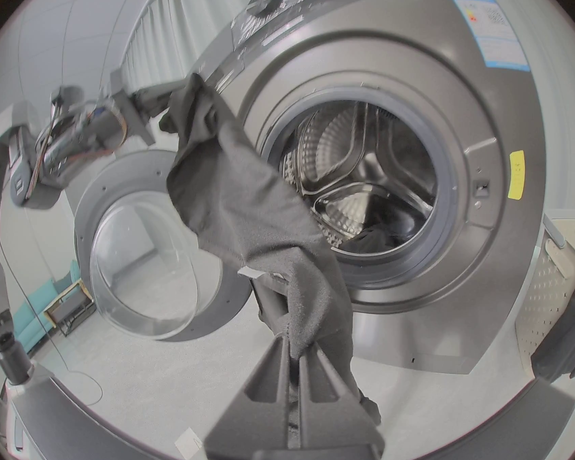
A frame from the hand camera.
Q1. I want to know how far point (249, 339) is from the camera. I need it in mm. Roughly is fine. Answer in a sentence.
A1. In this image, the depth of point (249, 339) is roughly 616 mm.

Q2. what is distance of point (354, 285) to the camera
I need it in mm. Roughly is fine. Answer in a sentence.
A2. The depth of point (354, 285) is 312 mm.

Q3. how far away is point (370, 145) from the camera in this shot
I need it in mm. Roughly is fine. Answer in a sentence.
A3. Point (370, 145) sits 427 mm from the camera.

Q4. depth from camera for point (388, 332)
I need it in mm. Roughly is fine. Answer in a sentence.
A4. The camera is separated from point (388, 332) by 306 mm.

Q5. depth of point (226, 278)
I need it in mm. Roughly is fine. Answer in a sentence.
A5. From the look of it, point (226, 278) is 366 mm from the camera.

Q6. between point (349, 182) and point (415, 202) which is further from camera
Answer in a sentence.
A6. Between point (349, 182) and point (415, 202), the object deeper in the scene is point (349, 182).

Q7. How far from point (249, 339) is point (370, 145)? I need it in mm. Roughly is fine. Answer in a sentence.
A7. distance from point (370, 145) to point (249, 339) is roughly 789 mm

